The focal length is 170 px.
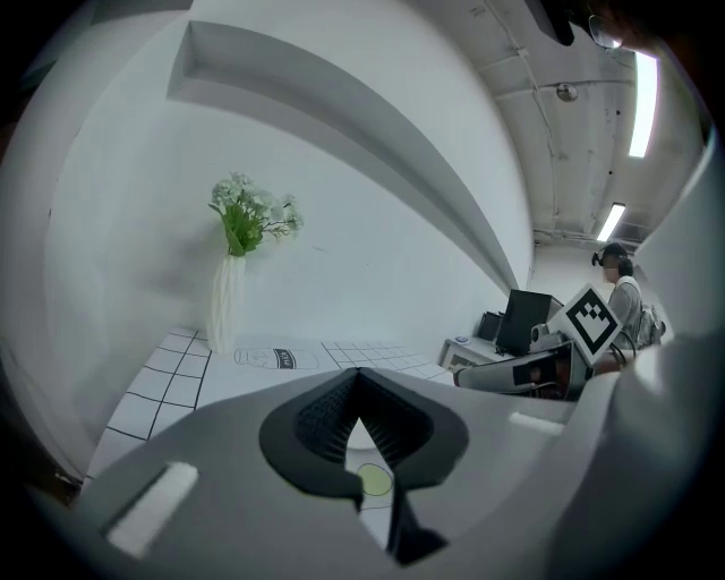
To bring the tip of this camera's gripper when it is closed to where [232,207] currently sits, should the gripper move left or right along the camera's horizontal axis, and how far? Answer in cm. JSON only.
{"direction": "left", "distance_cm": 22.4}

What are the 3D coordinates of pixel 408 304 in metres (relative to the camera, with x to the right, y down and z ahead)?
(0.212, 0.076, 0.734)

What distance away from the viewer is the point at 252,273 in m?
0.39

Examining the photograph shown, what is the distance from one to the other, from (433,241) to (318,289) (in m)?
0.57

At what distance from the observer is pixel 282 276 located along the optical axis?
43.6 centimetres

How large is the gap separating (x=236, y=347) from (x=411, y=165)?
82.7 cm

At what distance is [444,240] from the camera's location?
0.80 m

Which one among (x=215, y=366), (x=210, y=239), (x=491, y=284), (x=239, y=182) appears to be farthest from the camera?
(x=491, y=284)

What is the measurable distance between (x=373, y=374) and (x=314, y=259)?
1.404 feet

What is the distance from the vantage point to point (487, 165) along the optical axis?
0.72m

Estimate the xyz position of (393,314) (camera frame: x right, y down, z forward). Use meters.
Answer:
(0.138, 0.114, 0.695)

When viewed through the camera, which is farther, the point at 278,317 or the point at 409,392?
the point at 278,317

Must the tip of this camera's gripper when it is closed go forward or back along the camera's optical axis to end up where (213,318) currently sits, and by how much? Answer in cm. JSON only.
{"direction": "forward", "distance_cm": 16.3}

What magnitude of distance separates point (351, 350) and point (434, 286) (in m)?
0.54

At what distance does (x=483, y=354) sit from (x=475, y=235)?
0.77 metres

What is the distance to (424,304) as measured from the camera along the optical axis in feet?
2.63

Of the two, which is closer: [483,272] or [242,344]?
[242,344]

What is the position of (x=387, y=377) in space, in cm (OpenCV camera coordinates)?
(1.5, 4.9, 8.5)

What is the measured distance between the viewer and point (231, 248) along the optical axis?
0.913 feet

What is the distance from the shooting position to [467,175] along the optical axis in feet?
1.90

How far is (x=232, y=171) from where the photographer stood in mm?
309

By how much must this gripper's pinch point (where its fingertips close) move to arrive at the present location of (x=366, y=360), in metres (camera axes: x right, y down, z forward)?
(0.010, 0.167, 0.375)

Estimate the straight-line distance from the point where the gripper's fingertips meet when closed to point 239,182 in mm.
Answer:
312

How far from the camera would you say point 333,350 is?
1.615ft

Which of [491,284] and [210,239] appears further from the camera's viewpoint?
[491,284]

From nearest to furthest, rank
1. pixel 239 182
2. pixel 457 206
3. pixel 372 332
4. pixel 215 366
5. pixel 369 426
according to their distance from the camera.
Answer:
pixel 369 426
pixel 239 182
pixel 215 366
pixel 372 332
pixel 457 206

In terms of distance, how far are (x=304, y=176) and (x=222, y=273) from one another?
327 millimetres
